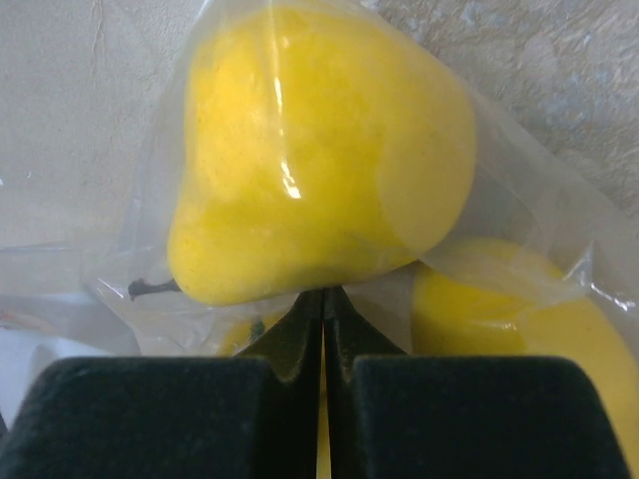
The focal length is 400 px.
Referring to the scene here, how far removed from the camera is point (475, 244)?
0.126m

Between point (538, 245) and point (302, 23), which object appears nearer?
point (302, 23)

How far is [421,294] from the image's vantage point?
12.6cm

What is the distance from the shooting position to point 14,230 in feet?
0.923

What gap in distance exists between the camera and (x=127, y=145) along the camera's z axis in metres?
0.195

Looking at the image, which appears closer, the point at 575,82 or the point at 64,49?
the point at 575,82

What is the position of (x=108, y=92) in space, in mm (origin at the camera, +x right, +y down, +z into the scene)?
(-99, -69, 186)

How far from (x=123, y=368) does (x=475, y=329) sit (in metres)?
0.097

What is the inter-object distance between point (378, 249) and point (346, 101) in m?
0.037

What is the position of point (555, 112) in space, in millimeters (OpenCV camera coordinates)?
(67, -36, 110)

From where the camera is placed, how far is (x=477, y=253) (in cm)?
12.4

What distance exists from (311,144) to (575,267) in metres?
0.094

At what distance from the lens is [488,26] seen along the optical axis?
0.110 metres

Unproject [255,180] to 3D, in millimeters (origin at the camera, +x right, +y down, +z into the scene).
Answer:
(-15, -14, 96)

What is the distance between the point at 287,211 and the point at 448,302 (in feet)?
0.187

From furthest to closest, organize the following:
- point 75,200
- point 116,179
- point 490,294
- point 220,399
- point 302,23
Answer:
1. point 75,200
2. point 116,179
3. point 490,294
4. point 302,23
5. point 220,399

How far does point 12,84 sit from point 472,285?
0.254 metres

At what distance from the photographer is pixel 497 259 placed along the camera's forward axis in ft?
0.400

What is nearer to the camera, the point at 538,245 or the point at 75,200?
the point at 538,245

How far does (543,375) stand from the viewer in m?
0.033

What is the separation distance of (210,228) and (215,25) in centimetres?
8.7

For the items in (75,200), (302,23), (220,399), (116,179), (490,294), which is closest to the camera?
(220,399)

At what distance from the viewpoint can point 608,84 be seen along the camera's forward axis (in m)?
0.103
